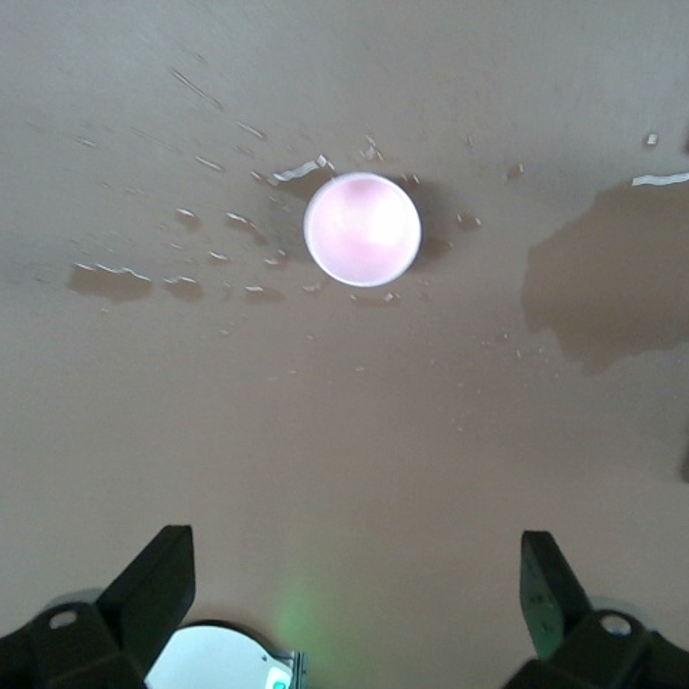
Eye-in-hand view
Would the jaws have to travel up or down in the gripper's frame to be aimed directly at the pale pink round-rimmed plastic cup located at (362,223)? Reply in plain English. In gripper coordinates, the vertical direction toward the pale pink round-rimmed plastic cup located at (362,223) is up.
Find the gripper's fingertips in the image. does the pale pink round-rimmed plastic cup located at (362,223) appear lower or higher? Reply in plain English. The pale pink round-rimmed plastic cup located at (362,223) is higher in the image.
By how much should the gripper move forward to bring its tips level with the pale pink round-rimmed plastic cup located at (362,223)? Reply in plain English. The forward offset of the pale pink round-rimmed plastic cup located at (362,223) from the gripper's fingertips along the gripper's axis is 277 millimetres.
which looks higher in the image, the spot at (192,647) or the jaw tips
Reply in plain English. The jaw tips are higher in the image.
